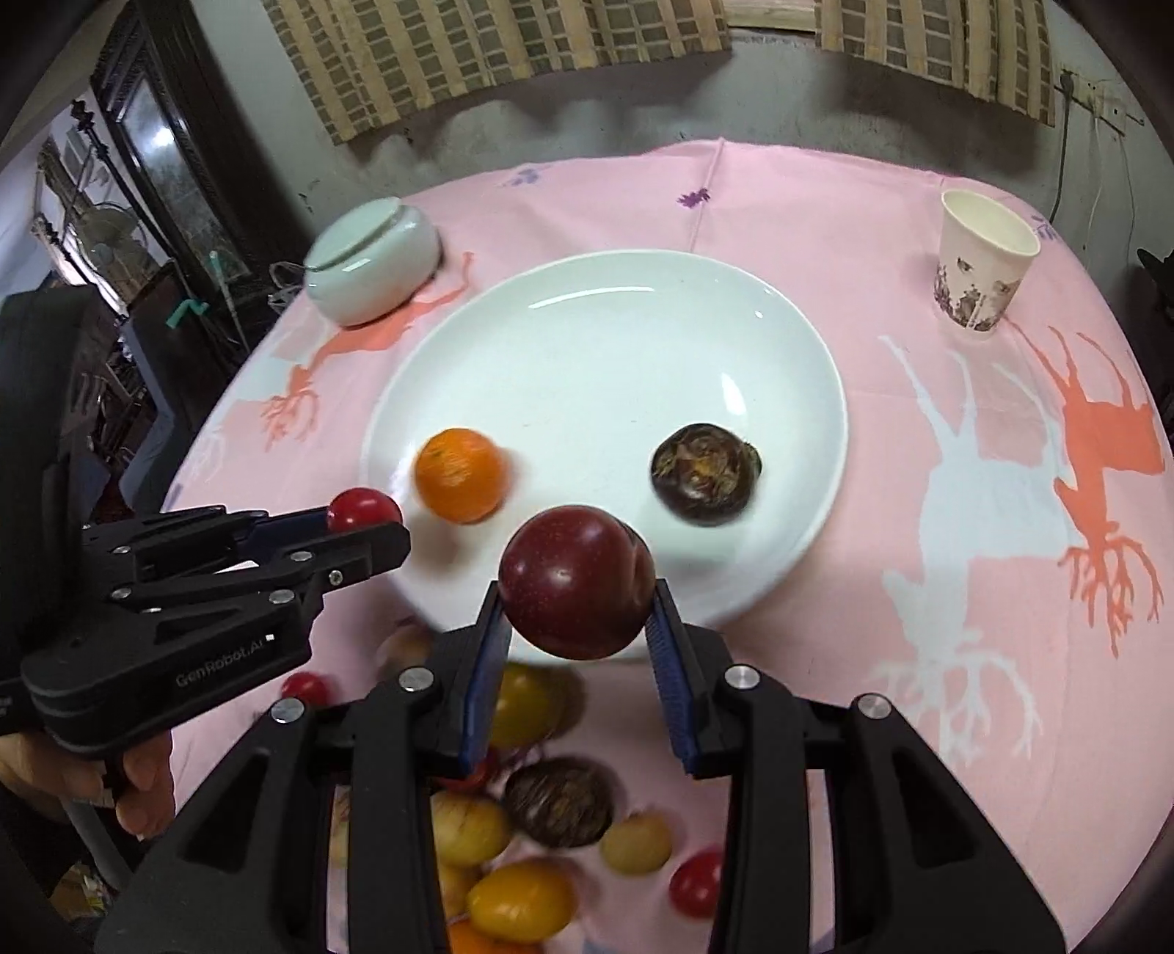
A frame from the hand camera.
Of the two objects, the orange fruit at pixel <462, 475> and the pale ceramic jar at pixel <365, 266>, the one with the shorter real length is the orange fruit.
Compared with the pale ceramic jar, the dark red fruit at pixel <577, 577> sits to the right in the photo.
In this picture, the white oval plate at pixel <585, 359> is positioned, with respect to the pale ceramic jar, to the right.
In this shot, the vertical image direction of the white oval plate at pixel <585, 359> with respect to the dark red fruit at pixel <577, 577> is up.
